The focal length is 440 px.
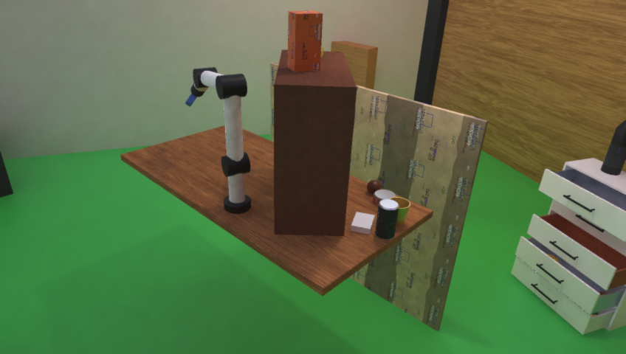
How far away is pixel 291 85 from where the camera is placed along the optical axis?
122.5cm

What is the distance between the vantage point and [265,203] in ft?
5.34

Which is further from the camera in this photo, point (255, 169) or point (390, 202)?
point (255, 169)

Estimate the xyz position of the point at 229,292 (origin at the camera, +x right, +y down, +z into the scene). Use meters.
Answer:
(-0.456, 0.629, 2.387)

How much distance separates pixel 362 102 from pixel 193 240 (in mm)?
1444

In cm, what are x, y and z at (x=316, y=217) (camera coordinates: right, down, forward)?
(1.1, 13.3, 142.6)

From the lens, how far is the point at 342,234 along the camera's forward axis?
4.785ft

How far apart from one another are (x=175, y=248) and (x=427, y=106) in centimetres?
175.4

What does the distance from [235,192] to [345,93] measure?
21.71 inches

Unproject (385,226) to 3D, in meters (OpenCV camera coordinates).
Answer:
(0.236, 0.162, 1.424)

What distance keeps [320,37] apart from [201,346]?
4.972 feet

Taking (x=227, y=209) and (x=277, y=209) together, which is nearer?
(x=277, y=209)

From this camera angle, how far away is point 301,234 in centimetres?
145.5

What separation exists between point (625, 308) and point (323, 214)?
5.916 ft

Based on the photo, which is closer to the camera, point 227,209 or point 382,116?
point 227,209

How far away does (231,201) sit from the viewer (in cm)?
156.0

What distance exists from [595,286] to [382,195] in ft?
4.90

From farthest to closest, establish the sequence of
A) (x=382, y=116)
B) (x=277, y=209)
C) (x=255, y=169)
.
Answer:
1. (x=382, y=116)
2. (x=255, y=169)
3. (x=277, y=209)

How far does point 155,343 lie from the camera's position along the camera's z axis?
2061 mm

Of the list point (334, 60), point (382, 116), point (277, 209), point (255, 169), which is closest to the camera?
point (277, 209)

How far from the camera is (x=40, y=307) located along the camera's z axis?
87.84 inches

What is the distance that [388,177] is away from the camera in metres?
2.11

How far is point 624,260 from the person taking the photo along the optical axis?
219.6 cm
